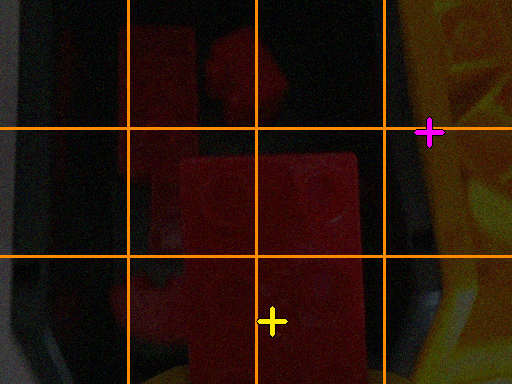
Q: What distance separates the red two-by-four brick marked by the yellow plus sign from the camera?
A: 7.8 centimetres
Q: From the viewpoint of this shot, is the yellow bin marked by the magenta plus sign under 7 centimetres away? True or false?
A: false
